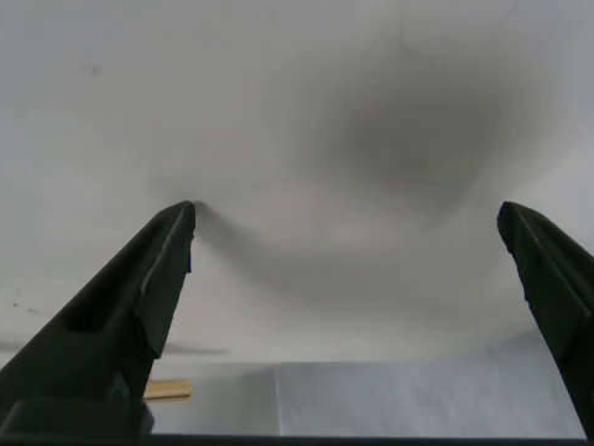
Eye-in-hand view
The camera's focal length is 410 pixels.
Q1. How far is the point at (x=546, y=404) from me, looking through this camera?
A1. 58.5 cm

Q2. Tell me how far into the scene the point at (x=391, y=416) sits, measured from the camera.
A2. 74.7 cm

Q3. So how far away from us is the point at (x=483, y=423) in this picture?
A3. 64.0 cm

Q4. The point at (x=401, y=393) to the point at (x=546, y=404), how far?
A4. 24.3 cm

